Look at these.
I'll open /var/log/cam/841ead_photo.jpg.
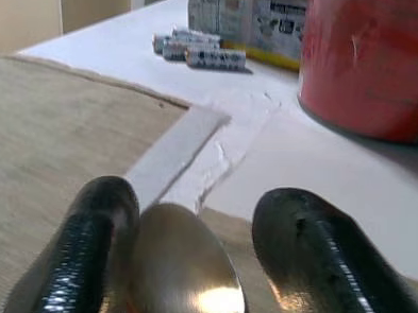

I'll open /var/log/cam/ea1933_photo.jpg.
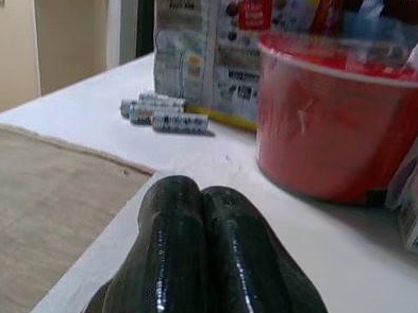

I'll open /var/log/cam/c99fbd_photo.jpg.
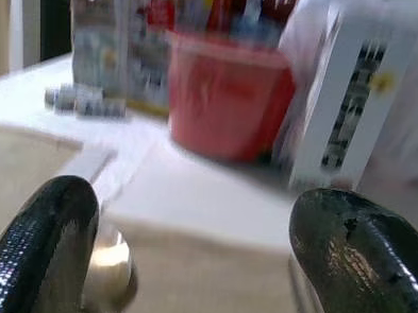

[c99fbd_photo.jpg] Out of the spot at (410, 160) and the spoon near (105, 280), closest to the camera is the spoon near (105, 280).
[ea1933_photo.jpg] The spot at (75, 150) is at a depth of thirty centimetres.
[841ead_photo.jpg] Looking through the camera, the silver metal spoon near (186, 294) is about fourteen centimetres away.
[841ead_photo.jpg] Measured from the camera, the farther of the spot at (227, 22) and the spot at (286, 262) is the spot at (227, 22).
